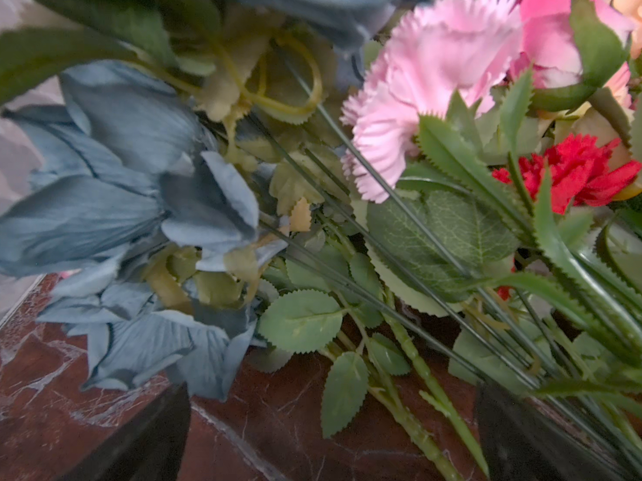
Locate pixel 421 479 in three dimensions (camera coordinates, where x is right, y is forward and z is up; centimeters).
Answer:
(4.5, 13.1, -10.0)

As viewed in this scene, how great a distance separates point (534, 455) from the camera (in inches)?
2.60

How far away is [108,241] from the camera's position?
0.097 meters

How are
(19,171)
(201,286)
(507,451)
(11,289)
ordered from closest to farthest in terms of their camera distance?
(507,451), (201,286), (11,289), (19,171)

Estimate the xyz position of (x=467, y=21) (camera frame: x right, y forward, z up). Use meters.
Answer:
(0.039, 0.074, 0.055)

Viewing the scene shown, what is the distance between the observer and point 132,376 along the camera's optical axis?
116 mm

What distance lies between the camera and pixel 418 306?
11.6 centimetres

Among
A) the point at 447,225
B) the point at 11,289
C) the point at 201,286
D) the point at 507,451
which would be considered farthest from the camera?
the point at 11,289

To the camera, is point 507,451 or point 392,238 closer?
point 507,451

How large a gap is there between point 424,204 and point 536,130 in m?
0.081

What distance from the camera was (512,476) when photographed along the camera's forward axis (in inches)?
3.08

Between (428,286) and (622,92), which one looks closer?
(428,286)

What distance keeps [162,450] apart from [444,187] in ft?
0.378

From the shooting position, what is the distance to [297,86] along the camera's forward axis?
0.087 m

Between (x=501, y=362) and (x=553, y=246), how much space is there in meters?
0.070

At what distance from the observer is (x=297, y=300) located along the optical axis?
148 millimetres

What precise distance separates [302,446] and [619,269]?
6.14 inches

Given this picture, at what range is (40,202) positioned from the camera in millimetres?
83

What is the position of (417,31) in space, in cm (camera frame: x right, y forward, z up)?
(2.5, 7.4, 5.1)

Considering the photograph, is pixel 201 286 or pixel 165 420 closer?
pixel 165 420

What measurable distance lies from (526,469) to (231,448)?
0.125 meters

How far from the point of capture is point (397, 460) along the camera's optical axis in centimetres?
13.5

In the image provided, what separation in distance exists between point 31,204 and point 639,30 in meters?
0.287
